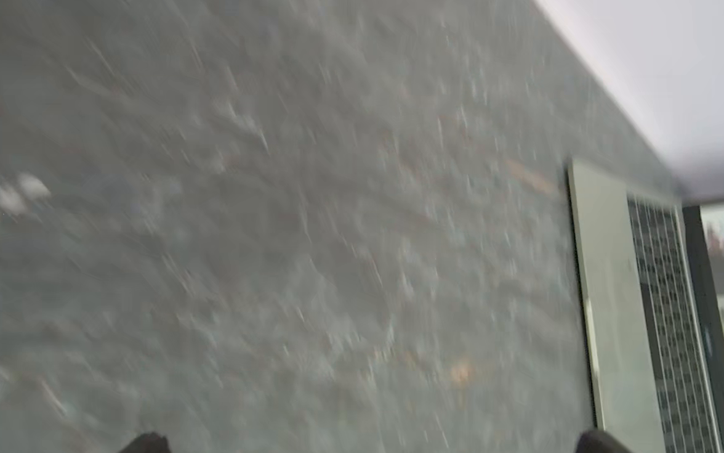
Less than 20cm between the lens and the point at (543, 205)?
no

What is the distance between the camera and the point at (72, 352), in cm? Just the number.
17.4

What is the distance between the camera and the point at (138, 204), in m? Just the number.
0.198

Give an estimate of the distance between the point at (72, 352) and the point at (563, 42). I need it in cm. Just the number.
49.1

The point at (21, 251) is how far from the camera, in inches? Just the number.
6.7

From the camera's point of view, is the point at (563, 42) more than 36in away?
no

